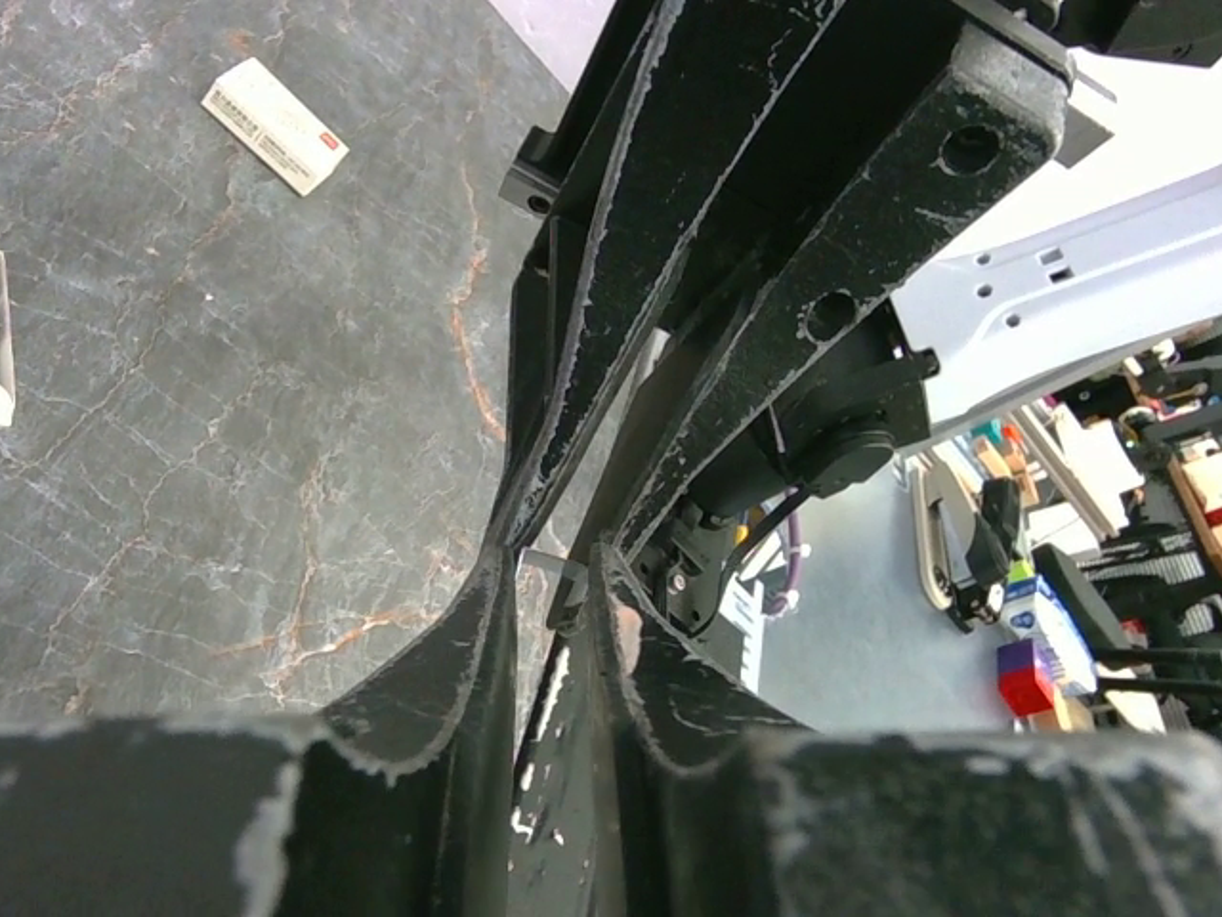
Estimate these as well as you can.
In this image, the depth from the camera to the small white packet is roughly 348 millimeters.
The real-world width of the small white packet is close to 31 millimeters.
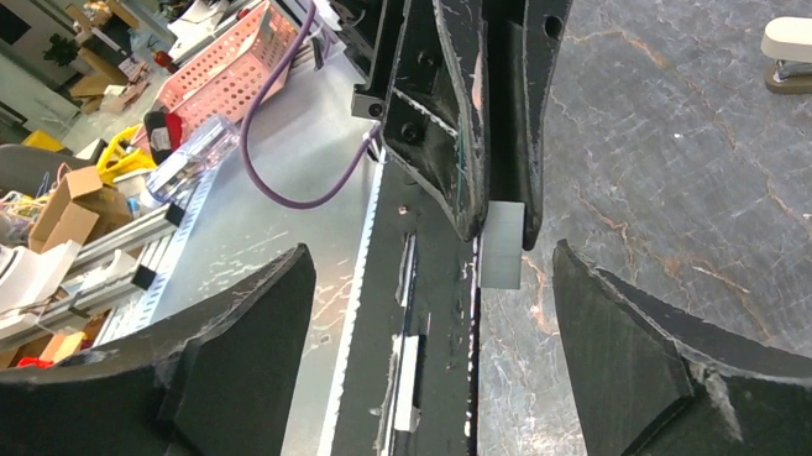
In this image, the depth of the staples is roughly 161 millimeters.
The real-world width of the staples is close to 12 millimeters.
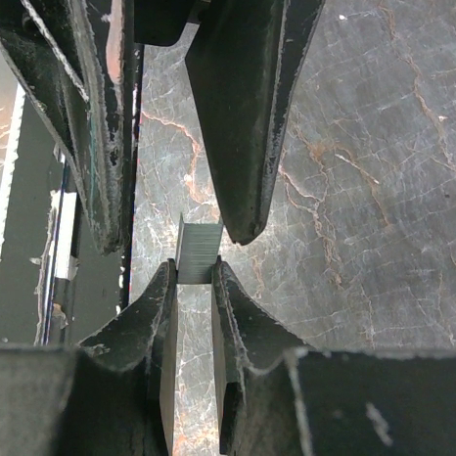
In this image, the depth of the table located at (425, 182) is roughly 254 millimeters.
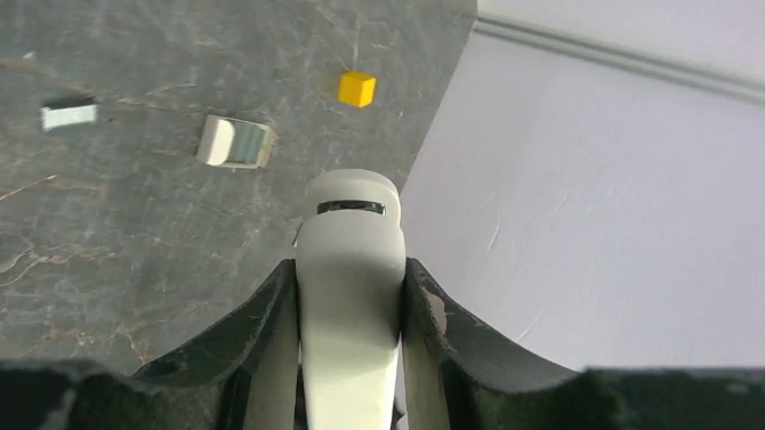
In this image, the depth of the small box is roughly 324 millimeters.
